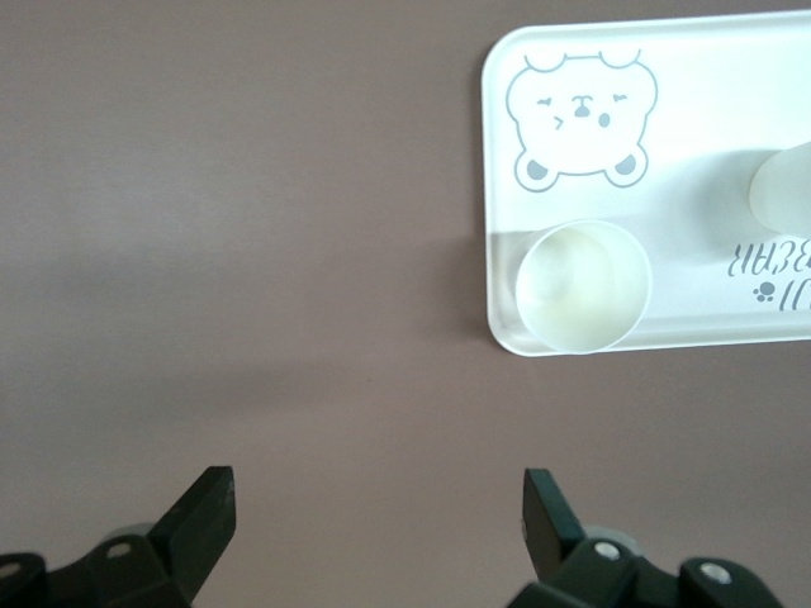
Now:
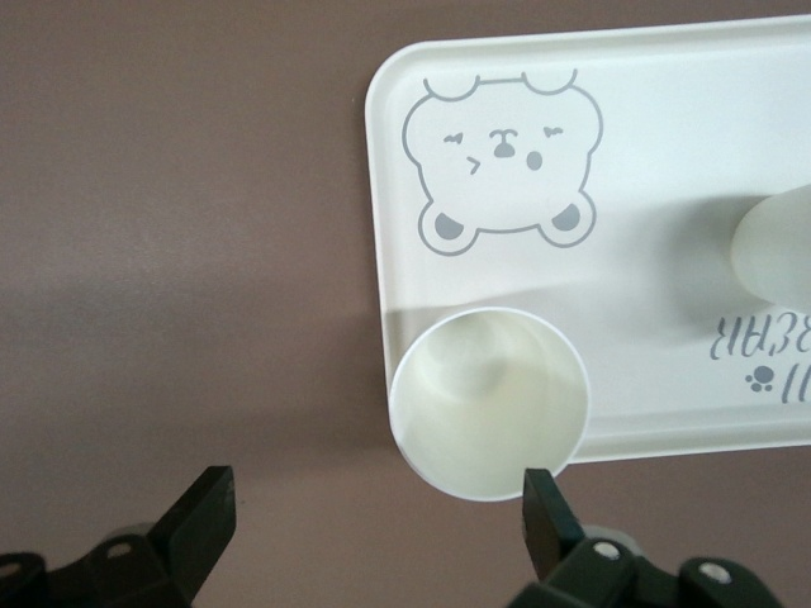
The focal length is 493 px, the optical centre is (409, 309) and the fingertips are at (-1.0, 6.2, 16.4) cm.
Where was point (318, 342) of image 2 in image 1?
[433, 257]
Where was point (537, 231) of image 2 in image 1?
[603, 174]
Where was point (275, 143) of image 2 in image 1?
[407, 103]
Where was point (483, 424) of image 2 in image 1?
[559, 319]
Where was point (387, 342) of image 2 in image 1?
[489, 257]
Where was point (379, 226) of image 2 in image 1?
[488, 168]
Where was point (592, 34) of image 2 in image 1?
[655, 23]
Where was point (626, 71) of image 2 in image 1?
[678, 51]
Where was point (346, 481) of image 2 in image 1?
[450, 364]
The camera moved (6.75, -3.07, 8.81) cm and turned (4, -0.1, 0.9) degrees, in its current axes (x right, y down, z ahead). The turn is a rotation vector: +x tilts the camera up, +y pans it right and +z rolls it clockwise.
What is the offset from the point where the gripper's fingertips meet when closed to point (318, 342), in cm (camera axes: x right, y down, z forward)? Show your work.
Match in image 1: (433, 257)
Lens distortion: small
Without the rotation = (433, 257) rotated by (-4, 0.1, -0.9) degrees = (433, 291)
Parallax in x = 433 - 318 = 115 px
Pixels from centre = 433 - 409 = 24 px
Depth = (focal length * move right - pixels from centre * move ahead) / parallax = (493 * 6.75 - 24 * 8.81) / 115 = (3327.75 - 211.44) / 115 = 3116.31 / 115 = 27.1 cm
Right of the camera = (x - centre x) * depth / focal length = (318 - 409) * 27.1 / 493 = -5.0 cm
Down from the camera = (y - centre y) * depth / focal length = (342 - 309) * 27.1 / 493 = 1.8 cm
Offset = (right, down, depth) - fingertips = (-5.0, 1.8, 27.1) - (-1.0, 6.2, 16.4) = (-4.0, -4.4, 10.7) cm
Between the fingers? no
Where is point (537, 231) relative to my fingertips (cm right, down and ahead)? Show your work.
Match in image 1: (603, 174)
Lens distortion: small
Without the rotation = (603, 174) rotated by (-4, 0.1, -0.9) degrees = (599, 207)
Parallax in x = 599 - 537 = 62 px
Pixels from centre = 599 - 409 = 190 px
Depth = (focal length * move right - pixels from centre * move ahead) / parallax = (493 * 6.75 - 190 * 8.81) / 62 = (3327.75 - 1673.9) / 62 = 1653.85 / 62 = 26.7 cm
Right of the camera = (x - centre x) * depth / focal length = (537 - 409) * 26.7 / 493 = 6.9 cm
Down from the camera = (y - centre y) * depth / focal length = (231 - 309) * 26.7 / 493 = -4.2 cm
Offset = (right, down, depth) - fingertips = (6.9, -4.2, 26.7) - (-1.0, 6.2, 16.4) = (7.9, -10.4, 10.3) cm
Between the fingers? no
